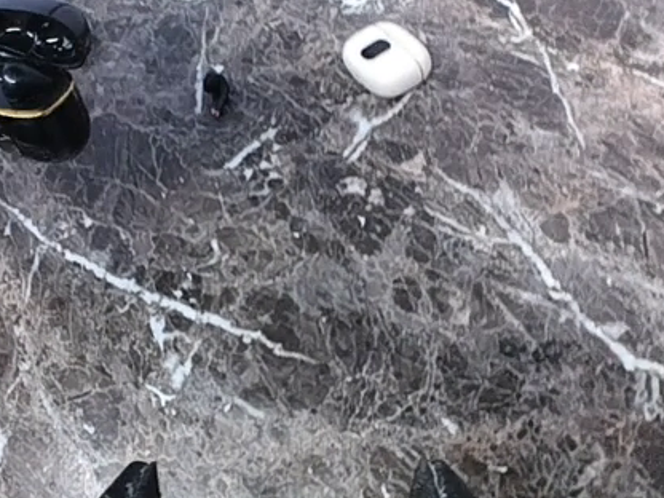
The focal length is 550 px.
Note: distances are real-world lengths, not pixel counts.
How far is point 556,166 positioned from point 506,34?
0.108m

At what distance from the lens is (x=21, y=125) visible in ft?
0.460

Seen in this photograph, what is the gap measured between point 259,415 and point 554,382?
137 mm

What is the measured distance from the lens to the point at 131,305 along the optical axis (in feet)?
0.948

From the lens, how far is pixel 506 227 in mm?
270

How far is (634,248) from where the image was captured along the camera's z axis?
251mm

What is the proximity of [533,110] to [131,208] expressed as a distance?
248mm

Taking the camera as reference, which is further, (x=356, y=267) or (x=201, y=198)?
(x=201, y=198)

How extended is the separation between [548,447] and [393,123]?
19.4 cm

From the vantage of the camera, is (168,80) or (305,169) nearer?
(305,169)

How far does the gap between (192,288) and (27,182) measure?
17.0 centimetres

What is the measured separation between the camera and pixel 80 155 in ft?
1.151

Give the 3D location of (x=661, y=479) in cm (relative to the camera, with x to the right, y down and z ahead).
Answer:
(14.8, 10.4, 20.1)

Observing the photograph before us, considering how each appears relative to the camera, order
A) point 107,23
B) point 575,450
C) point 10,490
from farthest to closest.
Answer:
point 107,23, point 10,490, point 575,450

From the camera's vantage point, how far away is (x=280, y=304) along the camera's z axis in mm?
274

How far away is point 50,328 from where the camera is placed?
0.292m

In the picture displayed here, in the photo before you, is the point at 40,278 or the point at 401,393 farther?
the point at 40,278

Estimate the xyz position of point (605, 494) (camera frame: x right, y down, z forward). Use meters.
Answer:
(0.121, 0.108, 0.204)

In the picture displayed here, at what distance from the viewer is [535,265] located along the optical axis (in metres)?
0.258

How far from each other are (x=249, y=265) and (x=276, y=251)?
16 mm

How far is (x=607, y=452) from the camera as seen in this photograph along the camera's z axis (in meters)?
0.212

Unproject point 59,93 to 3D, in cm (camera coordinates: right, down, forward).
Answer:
(-7.9, -4.5, 14.1)

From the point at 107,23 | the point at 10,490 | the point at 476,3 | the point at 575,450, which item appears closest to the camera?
the point at 575,450
